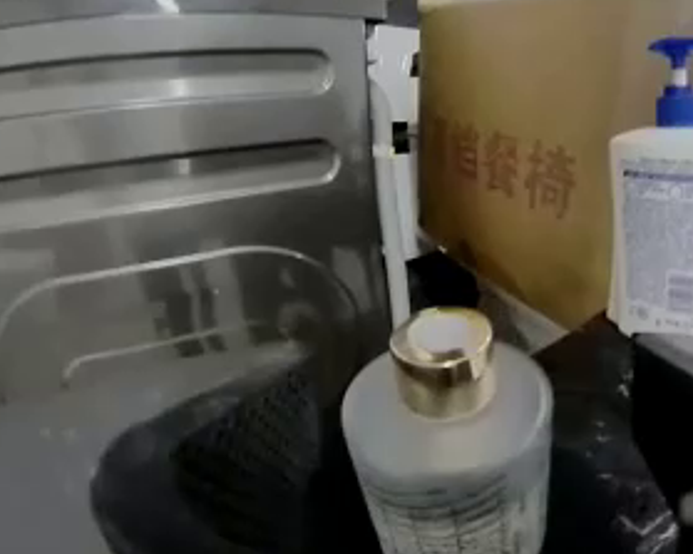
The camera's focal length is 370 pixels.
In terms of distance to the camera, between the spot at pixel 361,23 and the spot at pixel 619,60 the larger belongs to the spot at pixel 361,23.
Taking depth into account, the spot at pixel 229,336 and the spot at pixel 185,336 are 1.8 in apart.
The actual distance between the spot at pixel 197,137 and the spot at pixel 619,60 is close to 16.9 in.
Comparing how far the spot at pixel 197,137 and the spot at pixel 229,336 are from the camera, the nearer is the spot at pixel 197,137.
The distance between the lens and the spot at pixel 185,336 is 16.7 in.
